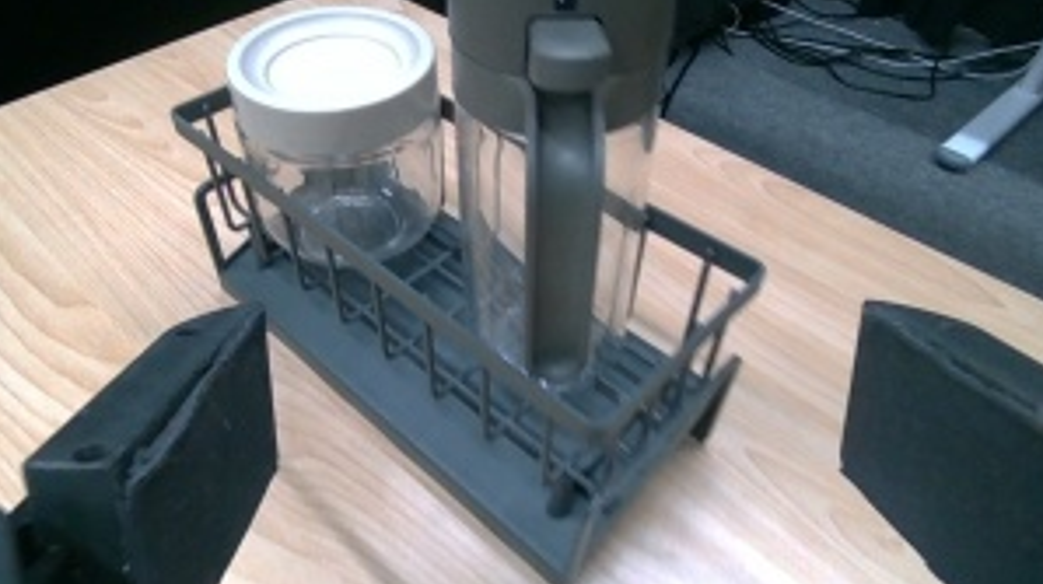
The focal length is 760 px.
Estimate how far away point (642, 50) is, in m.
0.190
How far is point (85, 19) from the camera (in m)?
1.340
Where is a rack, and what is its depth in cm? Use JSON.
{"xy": [544, 456], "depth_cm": 24.2}
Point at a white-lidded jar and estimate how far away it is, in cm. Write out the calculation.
Location: (334, 89)
Opposite edges: (244, 142), (439, 127)
Size in pixels = √((439 - 244)² + (142 - 127)²) = 196 px
Physical size ≈ 7.3 cm
Depth = focal length · physical size / size in pixels = 760 · 7.3 / 196 = 28.3 cm
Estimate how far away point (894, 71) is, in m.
1.768
